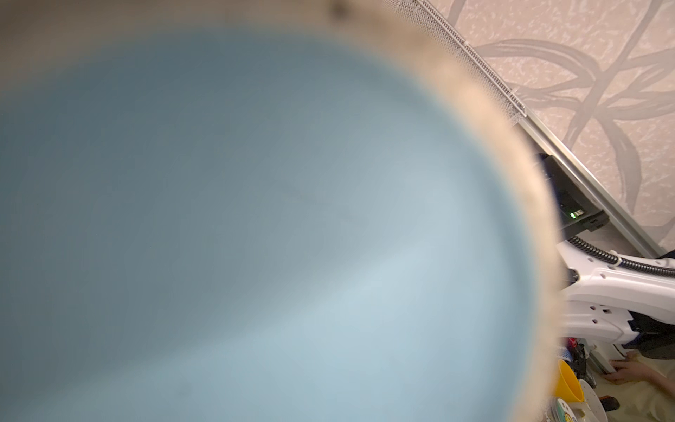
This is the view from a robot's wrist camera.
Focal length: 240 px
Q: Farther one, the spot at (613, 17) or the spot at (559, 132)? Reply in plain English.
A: Probably the spot at (559, 132).
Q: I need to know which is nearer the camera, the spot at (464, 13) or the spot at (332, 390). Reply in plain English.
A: That would be the spot at (332, 390).
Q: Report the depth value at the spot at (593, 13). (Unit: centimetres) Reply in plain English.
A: Roughly 41.5 cm from the viewpoint.
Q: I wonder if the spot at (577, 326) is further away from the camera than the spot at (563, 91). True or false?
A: false
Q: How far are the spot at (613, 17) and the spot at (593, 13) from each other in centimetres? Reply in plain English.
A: Roughly 2.9 cm in a straight line.
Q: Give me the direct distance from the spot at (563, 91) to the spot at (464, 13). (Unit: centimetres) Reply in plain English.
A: Close to 24.9 cm.
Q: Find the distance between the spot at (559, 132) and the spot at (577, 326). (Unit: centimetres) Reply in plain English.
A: Somewhere around 36.8 cm.
